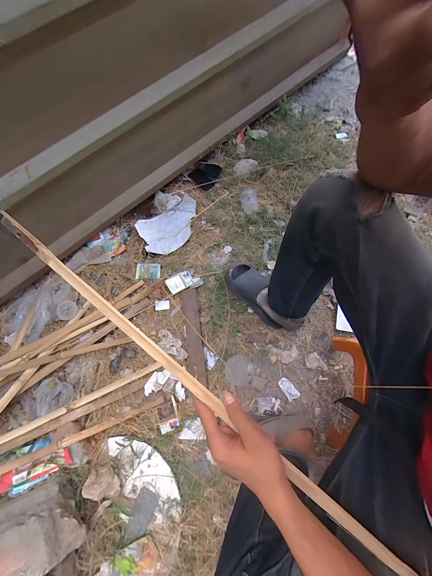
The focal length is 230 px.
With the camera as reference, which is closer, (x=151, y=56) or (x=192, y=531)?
(x=192, y=531)

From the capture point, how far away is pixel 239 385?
750 mm

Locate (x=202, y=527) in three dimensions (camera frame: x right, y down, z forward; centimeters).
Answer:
(-3.6, 64.5, 61.5)

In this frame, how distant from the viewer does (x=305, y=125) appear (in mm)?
1095

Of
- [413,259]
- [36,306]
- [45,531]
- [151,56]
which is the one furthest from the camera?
[36,306]

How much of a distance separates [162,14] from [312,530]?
3.371ft

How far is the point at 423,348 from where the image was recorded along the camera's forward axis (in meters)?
0.377

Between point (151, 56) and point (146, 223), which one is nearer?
point (151, 56)

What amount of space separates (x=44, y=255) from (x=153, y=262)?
0.535 metres

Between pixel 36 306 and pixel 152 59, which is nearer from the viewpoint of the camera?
pixel 152 59

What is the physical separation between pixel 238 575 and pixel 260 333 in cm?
56.4

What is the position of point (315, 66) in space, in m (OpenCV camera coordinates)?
(0.487, -1.084, 1.120)

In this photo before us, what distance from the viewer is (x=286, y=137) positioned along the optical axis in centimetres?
103.2

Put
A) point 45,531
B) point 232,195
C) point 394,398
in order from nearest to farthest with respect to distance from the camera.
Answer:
point 394,398
point 45,531
point 232,195

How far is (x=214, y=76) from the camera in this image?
820 millimetres

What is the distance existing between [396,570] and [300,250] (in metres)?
0.464

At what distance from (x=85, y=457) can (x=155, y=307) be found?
0.478 metres

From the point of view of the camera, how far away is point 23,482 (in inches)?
25.29

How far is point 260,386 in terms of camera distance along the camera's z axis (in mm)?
744

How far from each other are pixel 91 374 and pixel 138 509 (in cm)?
40.7

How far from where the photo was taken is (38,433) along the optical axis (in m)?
0.676

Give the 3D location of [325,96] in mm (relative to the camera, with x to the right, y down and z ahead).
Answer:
(555, -965, 1154)

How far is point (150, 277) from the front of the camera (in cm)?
88.7
